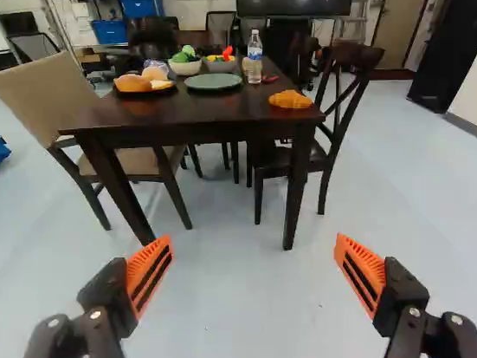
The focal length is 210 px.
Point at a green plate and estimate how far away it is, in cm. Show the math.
Location: (214, 81)
Endpoints: (184, 81), (241, 81)
Apparent size = 241 − 184 = 57 px
True size ≈ 24.3 cm
Distance = focal length × true size ÷ apparent size = 210 × 24.3 ÷ 57 = 89.5 cm
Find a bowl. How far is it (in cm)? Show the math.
Location: (183, 68)
Endpoints: (170, 68), (200, 68)
Apparent size = 200 − 170 = 30 px
True size ≈ 13.7 cm
Distance = focal length × true size ÷ apparent size = 210 × 13.7 ÷ 30 = 95.9 cm
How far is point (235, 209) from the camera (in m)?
1.29
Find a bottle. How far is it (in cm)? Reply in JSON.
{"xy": [254, 46], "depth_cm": 83.0}
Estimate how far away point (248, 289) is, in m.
0.93
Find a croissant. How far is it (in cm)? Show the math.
Location: (289, 99)
Endpoints: (268, 99), (309, 99)
Apparent size = 309 − 268 = 41 px
True size ≈ 13.2 cm
Distance = focal length × true size ÷ apparent size = 210 × 13.2 ÷ 41 = 67.6 cm
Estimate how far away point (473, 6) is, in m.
1.93
